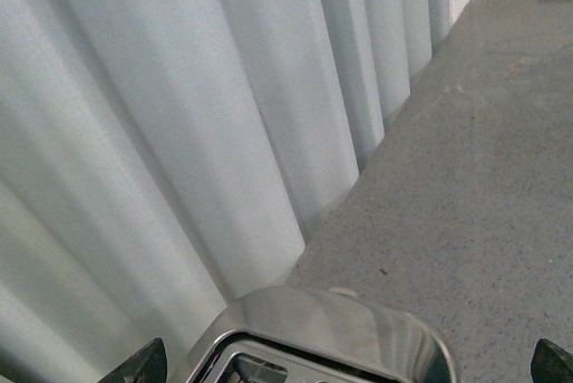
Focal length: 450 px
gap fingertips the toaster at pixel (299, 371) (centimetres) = 14.5
